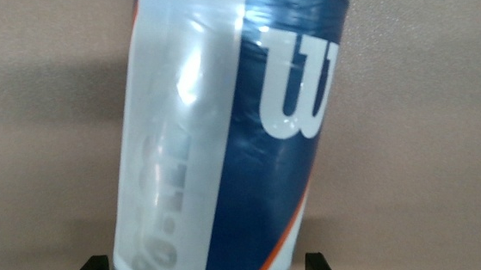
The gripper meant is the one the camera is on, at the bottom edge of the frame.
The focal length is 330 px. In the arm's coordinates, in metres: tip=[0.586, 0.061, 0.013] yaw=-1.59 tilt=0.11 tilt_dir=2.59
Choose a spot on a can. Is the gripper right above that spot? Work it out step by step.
Can: pixel (228, 147)
Where the gripper would land: (208, 260)
Error right in the picture: about 0.014 m
Error up in the picture: about 0.068 m
Picture right, in the arm's axes = (cos(yaw), sin(yaw)) = (cos(-1.59), sin(-1.59)) = (-0.019, -1.000)
Picture up, in the arm's axes = (-sin(yaw), cos(yaw)) = (1.000, -0.019)
Move = error right * picture right + error up * picture up = 0.014 * (-0.019, -1.000) + 0.068 * (1.000, -0.019) = (0.068, -0.015) m
Target = tip + move = (0.586, 0.061) + (0.068, -0.015) = (0.654, 0.046) m
Length of the move = sqrt(0.068^2 + (-0.015)^2) = 0.070 m
Lined up (within 0.02 m)? 0.070 >= 0.02, so no
